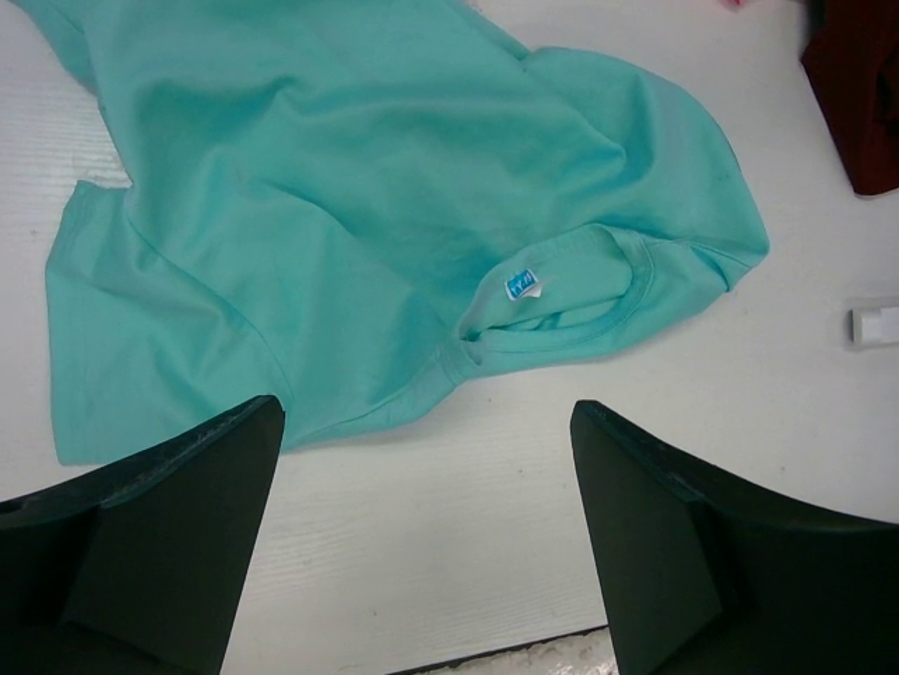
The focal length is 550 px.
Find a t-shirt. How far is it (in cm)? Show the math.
Location: (388, 204)
Edges: (60, 231), (740, 175)
Size in the image = sqrt((740 - 60)^2 + (231 - 175)^2) = 682 px
Actual size ≈ 40.7 cm
Distance = focal length * actual size / size in the image = 550 * 40.7 / 682 = 32.8 cm
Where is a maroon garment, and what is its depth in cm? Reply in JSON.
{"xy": [850, 62], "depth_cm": 40.8}
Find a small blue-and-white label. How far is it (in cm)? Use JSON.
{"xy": [523, 281], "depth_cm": 33.6}
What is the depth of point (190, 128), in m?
0.289
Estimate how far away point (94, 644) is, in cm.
7.4
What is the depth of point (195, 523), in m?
0.100
